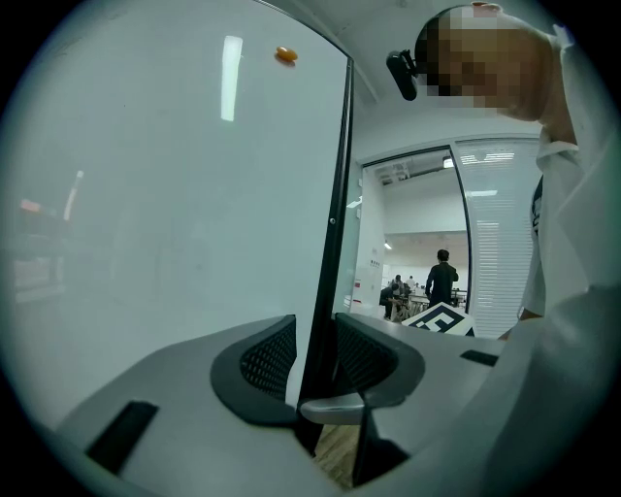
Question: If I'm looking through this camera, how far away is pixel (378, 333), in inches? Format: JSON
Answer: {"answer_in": 2.8}

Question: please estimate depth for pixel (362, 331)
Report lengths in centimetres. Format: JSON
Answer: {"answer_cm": 7.7}

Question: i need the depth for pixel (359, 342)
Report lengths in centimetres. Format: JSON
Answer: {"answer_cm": 7.7}

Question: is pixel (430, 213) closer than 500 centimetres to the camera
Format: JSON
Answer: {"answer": true}

